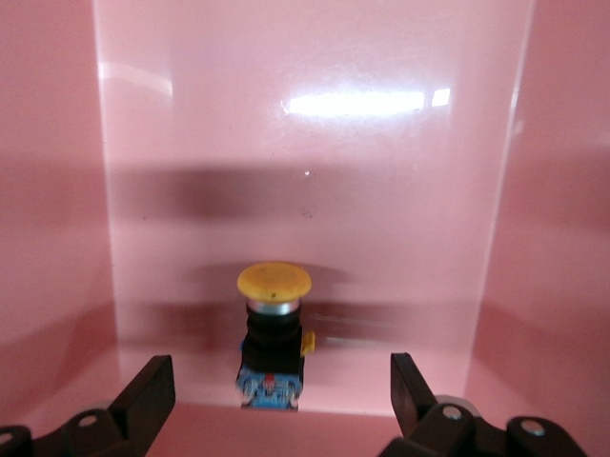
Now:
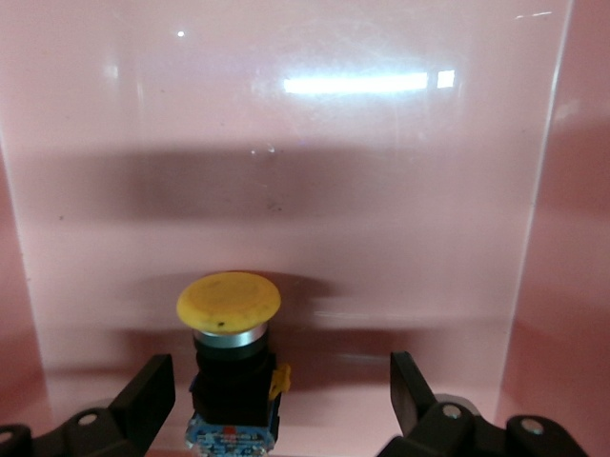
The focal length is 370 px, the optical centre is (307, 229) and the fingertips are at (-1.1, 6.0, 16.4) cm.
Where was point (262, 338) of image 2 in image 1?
[297, 310]
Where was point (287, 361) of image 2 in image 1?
[312, 330]
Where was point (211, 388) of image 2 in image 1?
[256, 347]
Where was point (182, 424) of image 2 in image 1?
[227, 380]
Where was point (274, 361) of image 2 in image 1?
[301, 331]
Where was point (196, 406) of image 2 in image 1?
[244, 359]
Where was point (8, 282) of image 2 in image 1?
[100, 266]
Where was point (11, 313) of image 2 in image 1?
[100, 290]
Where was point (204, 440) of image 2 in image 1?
[250, 386]
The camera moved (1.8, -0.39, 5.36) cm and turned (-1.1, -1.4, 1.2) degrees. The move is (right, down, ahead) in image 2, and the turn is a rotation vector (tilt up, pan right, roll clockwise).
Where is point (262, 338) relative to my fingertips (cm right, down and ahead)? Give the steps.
Same point in image 1: (297, 310)
Lens distortion: small
Without the rotation = (297, 310) rotated by (1.1, 1.4, -1.2) degrees = (308, 303)
Disparity in x = 308 - 262 = 46 px
Pixels from centre = 308 - 307 = 1 px
Depth = (focal length · move right - pixels from centre · move ahead) / disparity = (370 · 1.8 - 1 · 5.36) / 46 = (666 - 5.36) / 46 = 660.64 / 46 = 14.4 cm
Right of the camera = (x - centre x) · depth / focal length = (262 - 307) · 14.4 / 370 = -1.8 cm
Down from the camera = (y - centre y) · depth / focal length = (338 - 229) · 14.4 / 370 = 4.2 cm
From the fingertips = (right, down, depth) - fingertips = (-1.8, 4.2, 14.4) - (-1.1, 6.0, 16.4) = (-0.7, -1.8, -2.0) cm
Would closing now pinch that exact spot? no
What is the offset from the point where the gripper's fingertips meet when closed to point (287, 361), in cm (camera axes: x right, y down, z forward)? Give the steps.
Same point in image 1: (312, 330)
Lens distortion: small
Without the rotation = (312, 330) rotated by (1.1, 1.4, -1.2) degrees = (323, 322)
Disparity in y = 322 - 361 = -39 px
Pixels from centre = 322 - 229 = 93 px
Depth = (focal length · move down - pixels from centre · move ahead) / disparity = (370 · (-0.39) - 93 · 5.36) / (-39) = (-144.3 - 498.48) / (-39) = -642.78 / (-39) = 16.5 cm
Right of the camera = (x - centre x) · depth / focal length = (287 - 307) · 16.5 / 370 = -0.9 cm
Down from the camera = (y - centre y) · depth / focal length = (361 - 229) · 16.5 / 370 = 5.9 cm
From the fingertips = (right, down, depth) - fingertips = (-0.9, 5.9, 16.5) - (-1.1, 6.0, 16.4) = (0.2, -0.1, 0.1) cm
Would closing now pinch that exact spot? yes
